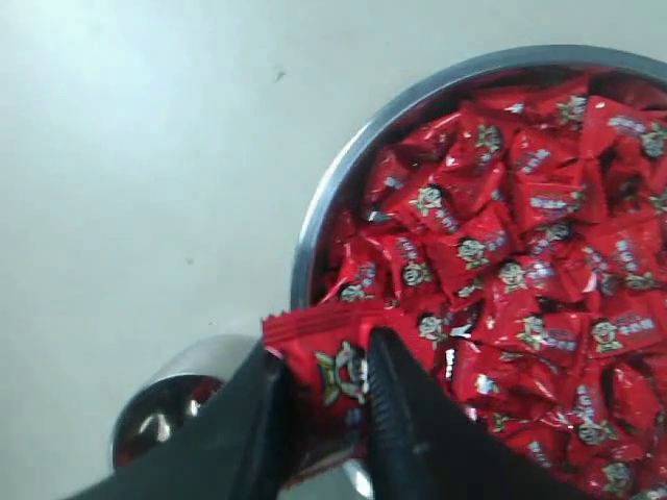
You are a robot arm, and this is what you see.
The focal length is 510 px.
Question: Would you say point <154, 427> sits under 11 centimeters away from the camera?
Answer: No.

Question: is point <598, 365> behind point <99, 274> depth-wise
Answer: No.

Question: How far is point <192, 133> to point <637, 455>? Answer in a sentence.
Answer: The distance from point <192, 133> to point <637, 455> is 25.9 centimeters.

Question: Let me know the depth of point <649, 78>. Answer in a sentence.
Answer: In camera coordinates, point <649, 78> has a depth of 22.2 centimeters.

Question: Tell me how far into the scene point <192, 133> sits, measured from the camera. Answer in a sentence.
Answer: In this image, the depth of point <192, 133> is roughly 27.7 centimeters.

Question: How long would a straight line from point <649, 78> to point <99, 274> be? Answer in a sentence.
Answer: Taking depth into account, point <649, 78> and point <99, 274> are 28.3 centimeters apart.

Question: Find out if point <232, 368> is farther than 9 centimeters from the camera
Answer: Yes.

